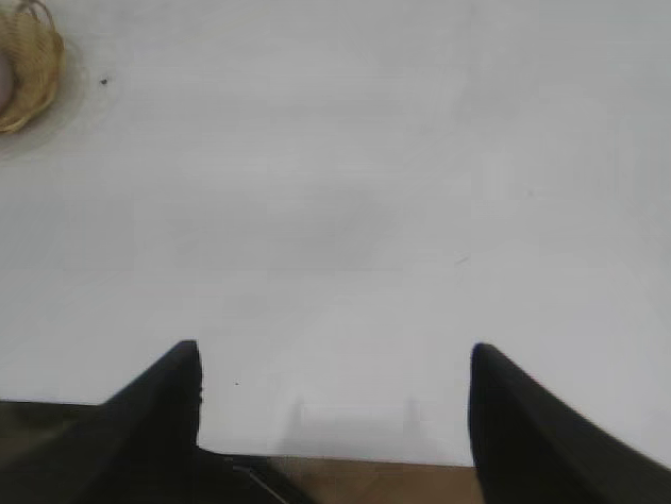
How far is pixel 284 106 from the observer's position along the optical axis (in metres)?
0.39

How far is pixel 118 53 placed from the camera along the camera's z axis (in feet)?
1.32

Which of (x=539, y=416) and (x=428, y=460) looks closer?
(x=539, y=416)

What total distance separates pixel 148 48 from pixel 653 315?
1.267 ft

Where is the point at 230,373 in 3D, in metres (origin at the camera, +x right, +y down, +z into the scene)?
(-0.062, 0.072, 0.325)

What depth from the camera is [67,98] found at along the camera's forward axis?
39.2 cm

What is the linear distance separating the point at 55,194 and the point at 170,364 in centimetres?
30.9

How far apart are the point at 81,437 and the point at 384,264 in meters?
0.27

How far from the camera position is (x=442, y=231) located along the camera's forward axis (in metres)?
0.35

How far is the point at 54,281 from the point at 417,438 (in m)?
0.24

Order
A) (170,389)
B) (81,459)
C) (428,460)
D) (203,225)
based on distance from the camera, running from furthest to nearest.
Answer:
(203,225), (428,460), (170,389), (81,459)

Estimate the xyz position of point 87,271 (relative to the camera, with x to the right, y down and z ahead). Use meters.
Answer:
(-0.157, 0.012, 0.349)

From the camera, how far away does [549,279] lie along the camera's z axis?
1.111 feet

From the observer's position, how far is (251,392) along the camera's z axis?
0.32 m

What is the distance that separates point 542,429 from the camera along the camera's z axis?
0.284 ft

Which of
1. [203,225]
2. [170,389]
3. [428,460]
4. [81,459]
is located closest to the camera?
[81,459]

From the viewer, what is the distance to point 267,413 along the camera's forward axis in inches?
12.48

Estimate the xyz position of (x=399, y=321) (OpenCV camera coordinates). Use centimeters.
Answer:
(3.9, 4.2, 33.2)

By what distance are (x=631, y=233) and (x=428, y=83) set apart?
0.551 feet

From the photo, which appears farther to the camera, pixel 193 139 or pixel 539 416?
pixel 193 139

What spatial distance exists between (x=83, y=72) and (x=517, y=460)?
407mm

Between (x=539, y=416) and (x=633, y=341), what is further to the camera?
(x=633, y=341)

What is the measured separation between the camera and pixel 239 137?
378 mm
